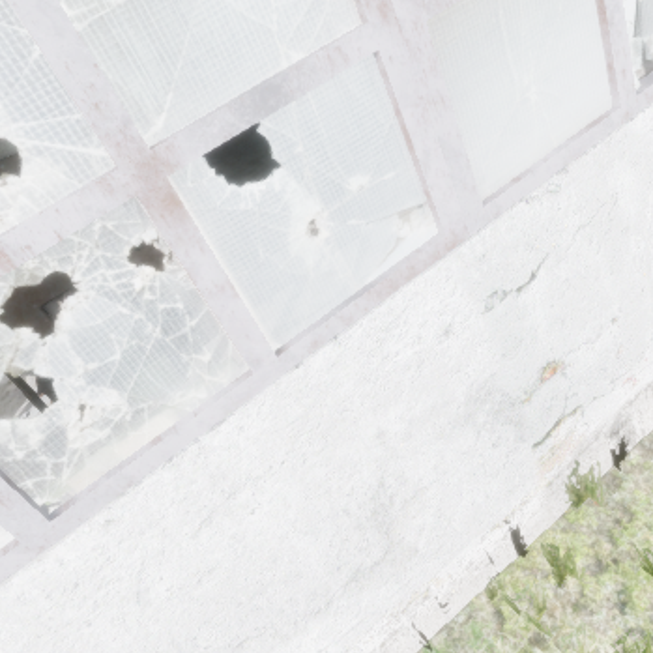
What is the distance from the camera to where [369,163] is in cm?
1193

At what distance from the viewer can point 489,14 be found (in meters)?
10.4

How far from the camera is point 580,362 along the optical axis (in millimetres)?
4282

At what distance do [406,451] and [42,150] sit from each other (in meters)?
6.79

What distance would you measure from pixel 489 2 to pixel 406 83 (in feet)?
29.8

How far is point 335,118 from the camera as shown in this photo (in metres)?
13.8

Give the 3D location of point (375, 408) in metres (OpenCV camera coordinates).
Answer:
(0.29, 0.47, 3.49)

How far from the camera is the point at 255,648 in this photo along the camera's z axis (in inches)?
146

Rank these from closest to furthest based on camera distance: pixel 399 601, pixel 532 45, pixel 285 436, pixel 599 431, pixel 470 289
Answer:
pixel 285 436 < pixel 470 289 < pixel 399 601 < pixel 599 431 < pixel 532 45

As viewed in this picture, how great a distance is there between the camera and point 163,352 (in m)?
8.28

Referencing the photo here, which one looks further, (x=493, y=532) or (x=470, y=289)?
(x=493, y=532)

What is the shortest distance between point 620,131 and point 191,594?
3714 mm

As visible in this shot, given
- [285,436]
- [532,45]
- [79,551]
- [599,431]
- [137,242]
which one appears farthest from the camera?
[532,45]

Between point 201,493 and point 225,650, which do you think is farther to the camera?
point 225,650

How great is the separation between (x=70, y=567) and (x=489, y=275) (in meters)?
2.70

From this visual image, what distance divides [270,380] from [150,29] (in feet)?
61.5

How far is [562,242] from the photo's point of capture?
3.75m

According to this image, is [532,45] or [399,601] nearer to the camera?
[399,601]

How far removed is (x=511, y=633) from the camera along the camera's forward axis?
4363mm

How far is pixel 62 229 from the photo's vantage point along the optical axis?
240 cm

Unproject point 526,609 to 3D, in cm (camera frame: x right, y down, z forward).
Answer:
(146, 204, 444)

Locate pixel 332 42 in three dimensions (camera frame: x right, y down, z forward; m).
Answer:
(0.03, -1.31, 2.68)

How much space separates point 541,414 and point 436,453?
93 centimetres
